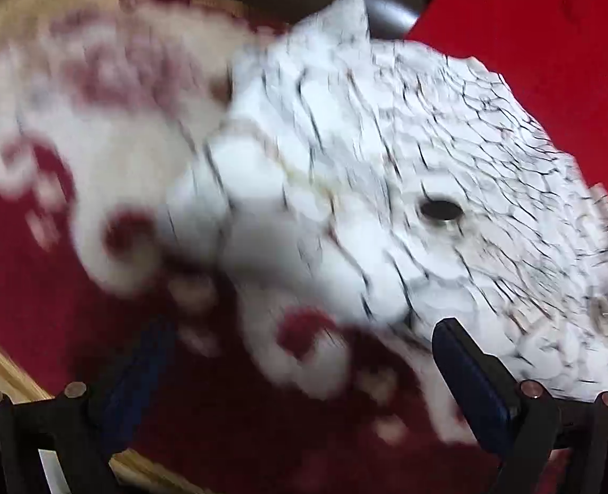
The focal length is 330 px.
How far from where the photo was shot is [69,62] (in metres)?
0.205

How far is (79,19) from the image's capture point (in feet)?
0.858

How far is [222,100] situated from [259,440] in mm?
237

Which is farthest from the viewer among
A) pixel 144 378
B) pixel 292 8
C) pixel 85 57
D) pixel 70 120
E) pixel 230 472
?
pixel 292 8

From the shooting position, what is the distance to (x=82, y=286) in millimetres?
134

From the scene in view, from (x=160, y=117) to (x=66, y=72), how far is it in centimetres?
12.1

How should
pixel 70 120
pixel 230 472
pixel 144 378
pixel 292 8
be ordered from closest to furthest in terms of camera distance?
pixel 144 378 < pixel 230 472 < pixel 70 120 < pixel 292 8

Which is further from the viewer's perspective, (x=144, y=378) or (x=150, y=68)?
(x=150, y=68)

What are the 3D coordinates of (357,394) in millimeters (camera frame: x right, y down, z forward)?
(28, 76, 154)

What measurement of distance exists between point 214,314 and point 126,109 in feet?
0.531

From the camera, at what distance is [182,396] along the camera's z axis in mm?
132

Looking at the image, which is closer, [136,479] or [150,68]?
[136,479]

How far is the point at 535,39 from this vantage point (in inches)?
14.20

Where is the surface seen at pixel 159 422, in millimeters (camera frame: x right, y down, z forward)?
(-65, 80, 122)

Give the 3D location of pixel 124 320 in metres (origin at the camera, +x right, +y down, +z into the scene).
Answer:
(-0.084, 0.035, 0.134)

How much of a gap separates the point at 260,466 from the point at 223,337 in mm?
67

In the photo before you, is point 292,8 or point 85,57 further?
point 292,8

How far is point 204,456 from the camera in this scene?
12.1 cm

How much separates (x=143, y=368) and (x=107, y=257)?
0.280 ft

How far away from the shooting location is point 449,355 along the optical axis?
97mm

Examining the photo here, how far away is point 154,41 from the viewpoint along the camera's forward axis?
26.2 cm

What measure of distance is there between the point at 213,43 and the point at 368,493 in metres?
0.408

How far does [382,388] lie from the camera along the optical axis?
0.520ft
